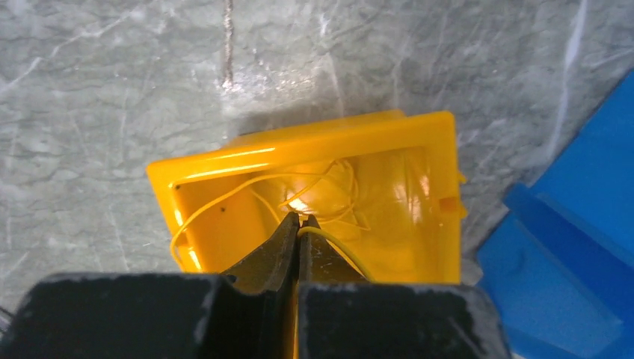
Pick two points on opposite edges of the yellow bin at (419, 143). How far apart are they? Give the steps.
Physical span ≈ 11.9 cm
Opposite edges: (155, 193), (459, 197)
Apparent span = sqrt((459 - 155)^2 + (197 - 193)^2) = 304 px
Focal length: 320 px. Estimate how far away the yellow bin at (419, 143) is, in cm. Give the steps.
Distance from the camera = focal length * physical span / apparent span = 320 * 11.9 / 304 = 12.5 cm
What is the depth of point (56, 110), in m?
0.207
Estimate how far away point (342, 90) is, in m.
0.186
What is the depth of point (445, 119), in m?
0.111
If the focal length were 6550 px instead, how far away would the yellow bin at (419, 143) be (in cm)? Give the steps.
Distance from the camera = focal length * physical span / apparent span = 6550 * 11.9 / 304 = 256.4 cm
